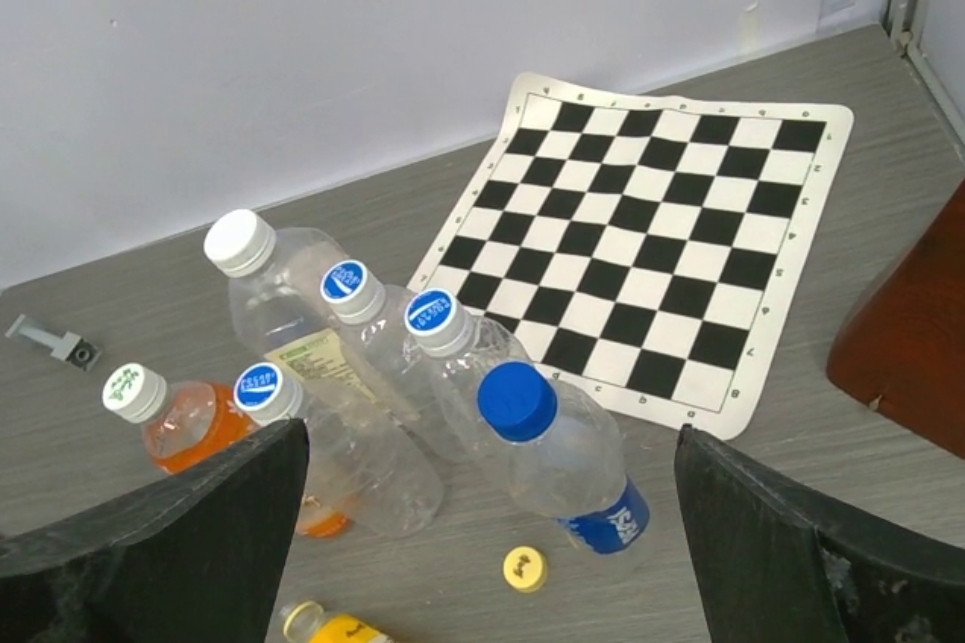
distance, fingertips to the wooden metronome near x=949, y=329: 0.320 meters
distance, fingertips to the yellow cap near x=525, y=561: 0.338 meters
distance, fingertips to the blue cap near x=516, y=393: 0.118 meters
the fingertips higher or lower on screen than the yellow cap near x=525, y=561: higher
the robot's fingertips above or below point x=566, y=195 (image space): below
